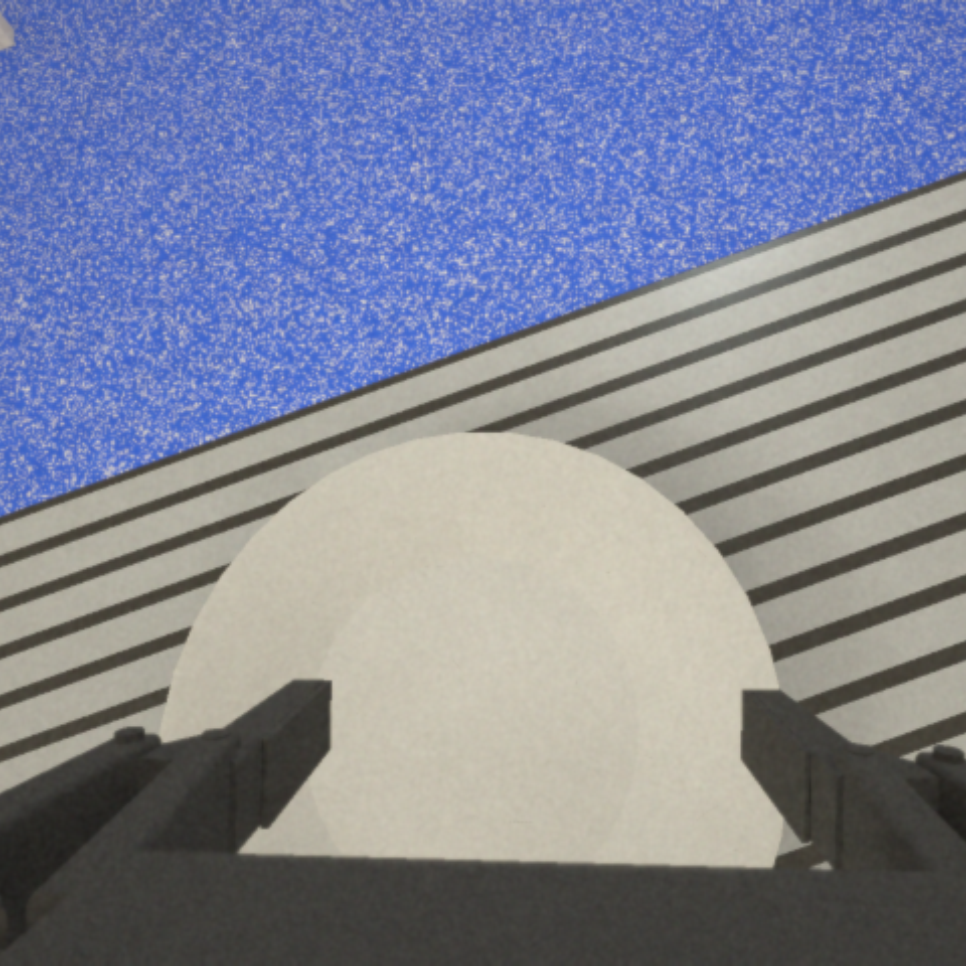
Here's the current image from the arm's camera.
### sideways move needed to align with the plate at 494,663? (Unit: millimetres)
17 mm to the left

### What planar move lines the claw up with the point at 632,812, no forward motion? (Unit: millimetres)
34 mm to the right; 61 mm down

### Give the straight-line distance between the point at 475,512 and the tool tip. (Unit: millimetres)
approximately 134 mm

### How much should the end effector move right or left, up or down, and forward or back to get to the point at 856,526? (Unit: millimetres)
128 mm to the right; 38 mm up; 116 mm forward

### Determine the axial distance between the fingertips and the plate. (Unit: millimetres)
approximately 107 mm

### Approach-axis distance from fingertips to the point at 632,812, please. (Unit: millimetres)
approximately 82 mm

